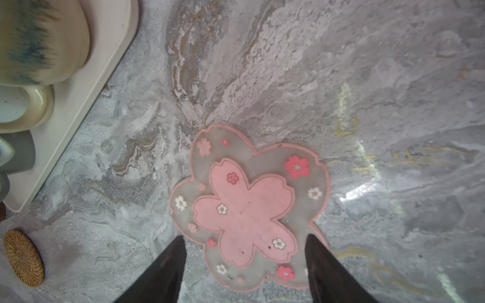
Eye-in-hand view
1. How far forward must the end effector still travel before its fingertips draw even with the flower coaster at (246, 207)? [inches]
2.1 in
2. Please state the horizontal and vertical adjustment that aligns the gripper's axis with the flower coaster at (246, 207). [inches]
Right by 0.2 in / down by 1.0 in
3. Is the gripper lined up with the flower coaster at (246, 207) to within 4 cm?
Yes
